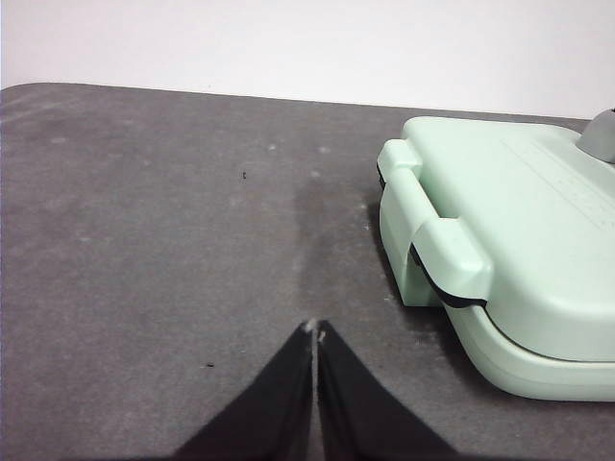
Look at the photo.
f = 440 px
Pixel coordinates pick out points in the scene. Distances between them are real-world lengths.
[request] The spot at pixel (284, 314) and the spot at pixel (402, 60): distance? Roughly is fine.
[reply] About 522 millimeters
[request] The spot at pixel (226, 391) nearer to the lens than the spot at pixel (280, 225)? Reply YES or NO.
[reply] YES
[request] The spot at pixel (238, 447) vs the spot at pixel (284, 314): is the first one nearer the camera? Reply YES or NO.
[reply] YES
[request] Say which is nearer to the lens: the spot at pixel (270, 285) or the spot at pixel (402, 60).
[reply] The spot at pixel (270, 285)
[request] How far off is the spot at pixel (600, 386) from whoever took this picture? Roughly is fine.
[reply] About 221 millimeters
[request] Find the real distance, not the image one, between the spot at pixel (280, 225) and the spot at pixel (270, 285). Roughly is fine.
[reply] About 82 millimeters
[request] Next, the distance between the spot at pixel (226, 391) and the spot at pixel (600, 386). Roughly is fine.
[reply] About 194 millimeters
